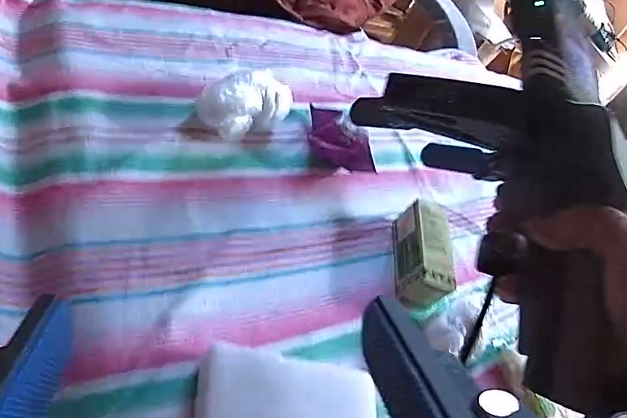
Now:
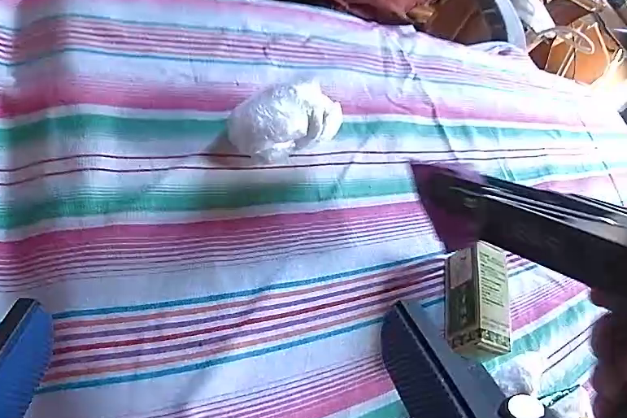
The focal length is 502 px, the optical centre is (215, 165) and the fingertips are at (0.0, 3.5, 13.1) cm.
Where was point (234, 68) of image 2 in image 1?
[202, 65]
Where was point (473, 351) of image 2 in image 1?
[421, 290]
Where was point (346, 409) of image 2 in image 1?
[308, 333]
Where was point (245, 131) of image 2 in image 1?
[210, 107]
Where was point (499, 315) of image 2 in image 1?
[443, 260]
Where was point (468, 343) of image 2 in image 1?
[415, 282]
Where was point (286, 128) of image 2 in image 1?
[243, 103]
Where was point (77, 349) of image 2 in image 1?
[78, 272]
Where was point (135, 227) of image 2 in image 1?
[122, 183]
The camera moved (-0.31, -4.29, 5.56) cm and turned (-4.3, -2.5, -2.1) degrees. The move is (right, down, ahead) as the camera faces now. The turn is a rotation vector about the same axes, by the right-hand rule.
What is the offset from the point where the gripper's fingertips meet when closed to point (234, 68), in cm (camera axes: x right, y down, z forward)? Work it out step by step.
Match in image 1: (202, 65)
Lens distortion: small
Without the rotation = (202, 65) rotated by (4.3, 2.5, 2.1) degrees = (228, 25)
Shift in y = 25 - 68 = -43 px
Pixels from centre = 25 - 165 = -140 px
Depth = (focal length * move down - pixels from centre * move ahead) / shift = (502 * (-4.29) - (-140) * 5.56) / (-43) = (-2153.58 - (-778.4)) / (-43) = -1375.18 / (-43) = 32.0 cm
Right of the camera = (x - centre x) * depth / focal length = (234 - 215) * 32.0 / 502 = 1.2 cm
Down from the camera = (y - centre y) * depth / focal length = (68 - 165) * 32.0 / 502 = -6.2 cm
From the fingertips = (right, down, depth) - fingertips = (1.2, -6.2, 32.0) - (0.0, 3.5, 13.1) = (1.2, -9.7, 18.9) cm
Is that point where the fingertips would close? no
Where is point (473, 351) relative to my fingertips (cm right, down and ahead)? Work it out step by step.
Match in image 1: (421, 290)
Lens distortion: too large to triangulate
Depth ~ 24.7 cm
Right of the camera ~ 14.9 cm
Down from the camera ~ 10.7 cm
From the fingertips = (right, down, depth) - fingertips = (14.9, 10.7, 24.7) - (0.0, 3.5, 13.1) = (14.9, 7.2, 11.6) cm
Is that point where the fingertips would close? no
